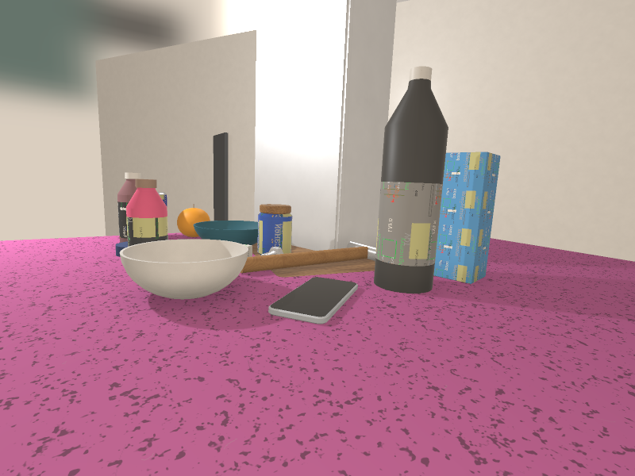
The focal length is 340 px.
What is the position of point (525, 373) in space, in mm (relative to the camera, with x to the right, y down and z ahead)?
(174, 113, 285)

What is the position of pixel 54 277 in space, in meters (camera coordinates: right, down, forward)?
(-0.377, 0.056, 0.488)

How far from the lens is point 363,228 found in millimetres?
776

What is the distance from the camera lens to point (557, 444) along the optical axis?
206mm

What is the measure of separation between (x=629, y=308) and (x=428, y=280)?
0.875 feet

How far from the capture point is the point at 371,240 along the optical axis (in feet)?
2.639

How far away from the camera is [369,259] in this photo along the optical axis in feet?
2.253

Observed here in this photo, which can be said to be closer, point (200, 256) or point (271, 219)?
point (200, 256)

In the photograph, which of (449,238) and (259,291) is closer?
(259,291)

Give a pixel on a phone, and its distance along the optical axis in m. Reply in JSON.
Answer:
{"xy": [314, 300], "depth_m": 0.415}

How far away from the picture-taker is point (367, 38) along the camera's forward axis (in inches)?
27.15

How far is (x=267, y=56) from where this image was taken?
80.5 centimetres

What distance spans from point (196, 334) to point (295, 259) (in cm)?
27.6

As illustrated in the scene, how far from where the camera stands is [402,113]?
1.515ft

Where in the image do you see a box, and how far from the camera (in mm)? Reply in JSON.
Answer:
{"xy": [466, 215], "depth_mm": 539}

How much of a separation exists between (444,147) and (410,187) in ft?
0.245

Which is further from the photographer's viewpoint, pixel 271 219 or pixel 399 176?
pixel 271 219

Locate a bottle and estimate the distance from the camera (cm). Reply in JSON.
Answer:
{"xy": [146, 214], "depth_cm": 51.8}

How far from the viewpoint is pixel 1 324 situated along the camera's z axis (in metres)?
0.334

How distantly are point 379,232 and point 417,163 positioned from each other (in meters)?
0.111

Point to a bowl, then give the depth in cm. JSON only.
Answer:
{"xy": [228, 235], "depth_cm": 69.2}
